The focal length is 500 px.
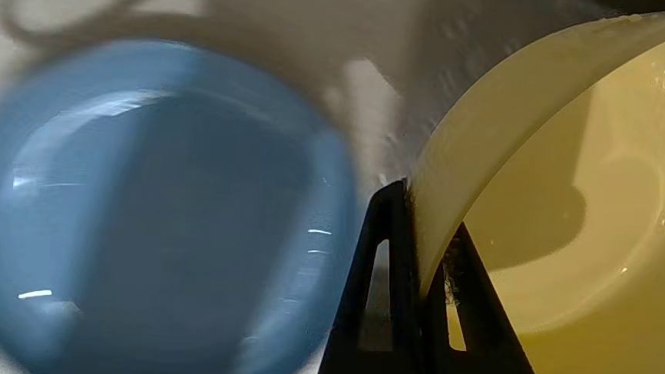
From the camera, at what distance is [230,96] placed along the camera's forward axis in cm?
25.5

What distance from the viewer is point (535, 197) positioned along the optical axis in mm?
153

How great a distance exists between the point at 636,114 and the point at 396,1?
0.511ft

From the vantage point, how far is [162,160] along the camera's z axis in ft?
0.868

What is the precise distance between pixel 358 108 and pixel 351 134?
0.015m

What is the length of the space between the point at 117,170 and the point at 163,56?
0.065 meters

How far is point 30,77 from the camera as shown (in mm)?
237

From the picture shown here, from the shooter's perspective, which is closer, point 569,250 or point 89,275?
point 569,250

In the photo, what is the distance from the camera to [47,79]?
232mm

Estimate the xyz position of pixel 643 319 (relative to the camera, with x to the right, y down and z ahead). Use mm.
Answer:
(100, 42, 151)

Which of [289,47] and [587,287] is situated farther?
[289,47]

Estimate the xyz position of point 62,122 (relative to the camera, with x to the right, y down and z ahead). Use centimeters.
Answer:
(-12.7, -3.0, 24.5)

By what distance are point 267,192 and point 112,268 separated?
95 millimetres

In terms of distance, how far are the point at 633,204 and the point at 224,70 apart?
0.185 m

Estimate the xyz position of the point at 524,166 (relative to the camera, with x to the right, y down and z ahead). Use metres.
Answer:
(0.059, -0.006, 0.149)

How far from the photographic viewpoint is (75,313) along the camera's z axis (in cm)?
27.7

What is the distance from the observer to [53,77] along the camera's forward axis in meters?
0.232

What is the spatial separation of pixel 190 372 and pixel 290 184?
0.400 feet

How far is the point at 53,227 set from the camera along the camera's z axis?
265 millimetres

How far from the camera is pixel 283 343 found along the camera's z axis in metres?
0.289

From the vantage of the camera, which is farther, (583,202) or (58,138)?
(58,138)
